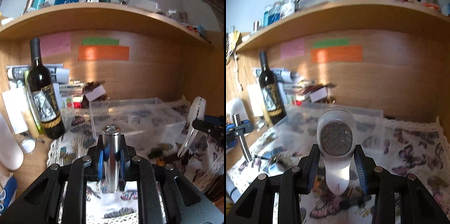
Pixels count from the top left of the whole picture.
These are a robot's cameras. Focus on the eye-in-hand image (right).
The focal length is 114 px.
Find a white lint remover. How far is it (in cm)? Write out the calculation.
Pixel: (337, 144)
Opposite edges: (320, 152), (353, 152)
Size in pixels = 353 - 320 = 33 px
True size: about 3.2 cm
Depth = focal length * true size / size in pixels = 114 * 3.2 / 33 = 11.1 cm
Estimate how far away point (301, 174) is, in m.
0.07
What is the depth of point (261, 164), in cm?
23.6
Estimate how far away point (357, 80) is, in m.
0.41
